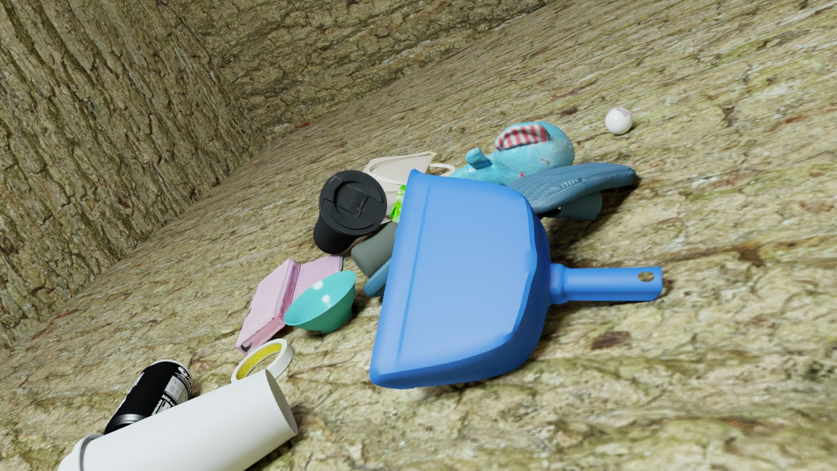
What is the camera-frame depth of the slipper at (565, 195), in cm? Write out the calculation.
Edges: (508, 185), (632, 184)
Real size across the view ≈ 15.2 cm
Size in the image = √((632 - 508)² + (185 - 184)²) = 124 px
Focal length ≈ 600 px
Distance = focal length × real size / size in the image = 600 × 15.2 / 124 = 73.5 cm
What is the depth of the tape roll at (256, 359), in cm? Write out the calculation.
Edges: (232, 382), (287, 341)
Real size across the view ≈ 9.8 cm
Size in the image = √((287 - 232)² + (382 - 341)²) = 69 px
Distance = focal length × real size / size in the image = 600 × 9.8 / 69 = 85.2 cm
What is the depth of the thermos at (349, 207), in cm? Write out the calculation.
Edges: (343, 170), (343, 252)
Real size across the view ≈ 13.7 cm
Size in the image = 252 - 170 = 82 px
Distance = focal length × real size / size in the image = 600 × 13.7 / 82 = 100.2 cm
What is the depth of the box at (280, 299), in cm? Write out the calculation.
Edges: (240, 351), (337, 255)
Real size across the view ≈ 23.4 cm
Size in the image = √((337 - 240)² + (351 - 255)²) = 136 px
Distance = focal length × real size / size in the image = 600 × 23.4 / 136 = 103.2 cm
